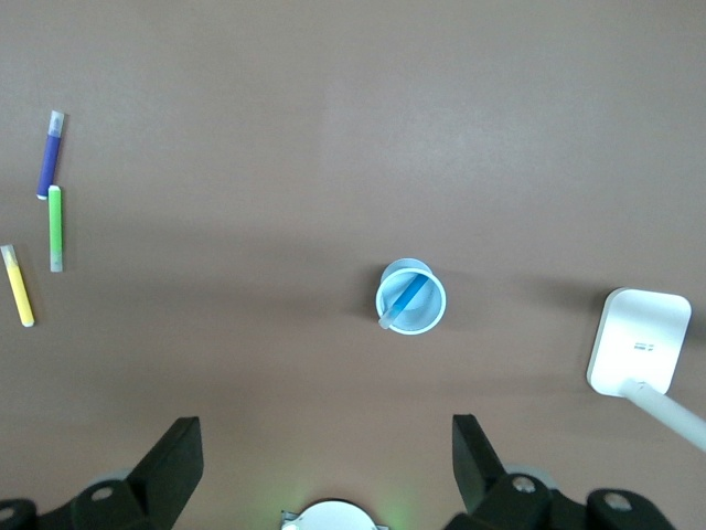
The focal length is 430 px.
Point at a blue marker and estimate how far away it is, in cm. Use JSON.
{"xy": [57, 118], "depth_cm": 61.6}
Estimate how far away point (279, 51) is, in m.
0.588
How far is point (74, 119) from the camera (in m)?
0.622
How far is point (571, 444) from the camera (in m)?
0.683
